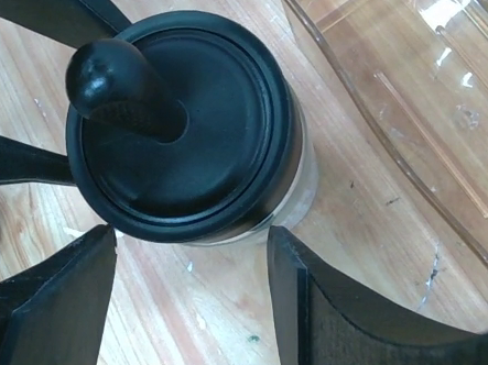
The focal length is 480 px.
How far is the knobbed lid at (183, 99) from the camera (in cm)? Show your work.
Actual size ≈ 5.6 cm
Edge pixels: (183, 12), (183, 241)
Size in the image = 241 - 12 = 229 px
Distance = focal length × actual size / size in the image = 480 × 5.6 / 229 = 11.7 cm
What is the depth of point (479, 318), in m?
0.19
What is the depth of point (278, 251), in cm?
12.3
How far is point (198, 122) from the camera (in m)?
0.11
